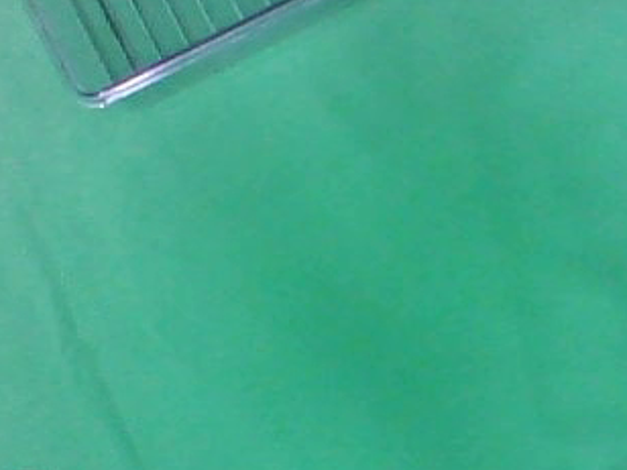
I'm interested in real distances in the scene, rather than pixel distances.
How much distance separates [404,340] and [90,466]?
0.12 metres

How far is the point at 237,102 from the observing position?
373mm

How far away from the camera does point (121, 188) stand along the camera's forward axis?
14.70 inches

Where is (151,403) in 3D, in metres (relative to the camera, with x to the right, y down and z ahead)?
(-0.059, 0.062, 0.368)

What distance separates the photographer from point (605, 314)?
0.36 m

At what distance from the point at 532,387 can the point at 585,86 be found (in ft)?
0.37

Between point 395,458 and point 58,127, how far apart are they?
0.17 m

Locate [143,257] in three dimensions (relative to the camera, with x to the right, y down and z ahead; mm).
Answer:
(-62, 8, 371)

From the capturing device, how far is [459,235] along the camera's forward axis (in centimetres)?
36.5

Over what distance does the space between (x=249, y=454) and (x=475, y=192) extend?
0.13 meters

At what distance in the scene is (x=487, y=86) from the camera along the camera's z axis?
0.37 metres

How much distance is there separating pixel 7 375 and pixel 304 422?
10.9 cm

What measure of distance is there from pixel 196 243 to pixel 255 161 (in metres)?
0.04

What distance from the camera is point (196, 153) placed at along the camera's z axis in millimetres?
372

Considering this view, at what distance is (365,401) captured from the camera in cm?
36.3

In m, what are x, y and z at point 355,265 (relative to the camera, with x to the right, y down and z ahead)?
(0.015, 0.011, 0.366)

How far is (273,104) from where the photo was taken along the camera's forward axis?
0.37 metres

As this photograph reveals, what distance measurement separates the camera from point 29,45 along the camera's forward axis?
37.9cm
